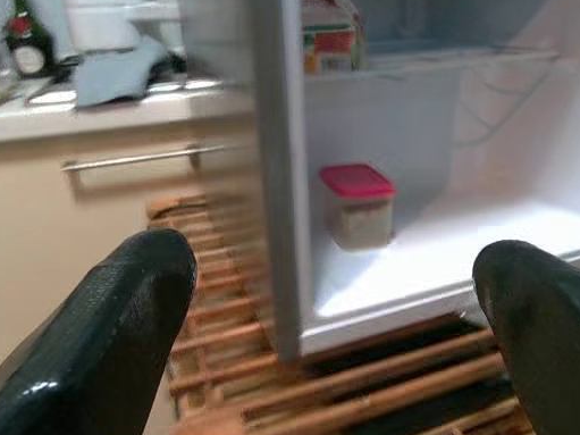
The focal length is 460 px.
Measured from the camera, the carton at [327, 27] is forty-two centimetres away.
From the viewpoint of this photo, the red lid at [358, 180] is fifty centimetres away.
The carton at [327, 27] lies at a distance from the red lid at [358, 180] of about sixteen centimetres.
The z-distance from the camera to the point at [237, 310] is forty-nine centimetres.
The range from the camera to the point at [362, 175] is fifty-one centimetres.
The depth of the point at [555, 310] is seven centimetres.
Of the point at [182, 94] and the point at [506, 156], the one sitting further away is the point at [182, 94].
